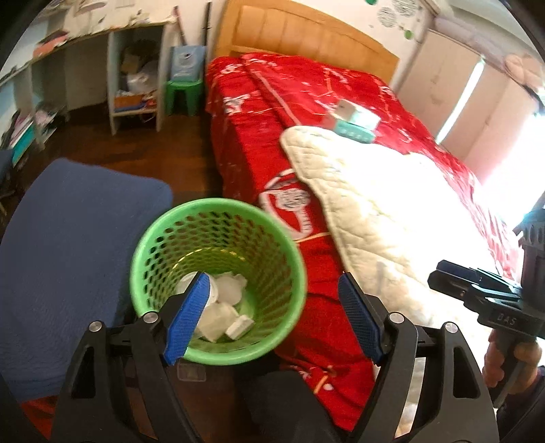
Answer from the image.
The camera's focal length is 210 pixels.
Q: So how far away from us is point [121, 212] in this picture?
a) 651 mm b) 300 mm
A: b
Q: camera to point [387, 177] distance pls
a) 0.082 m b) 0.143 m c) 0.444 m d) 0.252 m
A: c
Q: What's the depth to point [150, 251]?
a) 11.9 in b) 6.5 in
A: a
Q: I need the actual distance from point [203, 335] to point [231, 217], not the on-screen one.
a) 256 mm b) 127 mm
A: a
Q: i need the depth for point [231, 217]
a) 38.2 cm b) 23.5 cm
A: a
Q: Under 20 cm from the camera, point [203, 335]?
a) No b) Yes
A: a
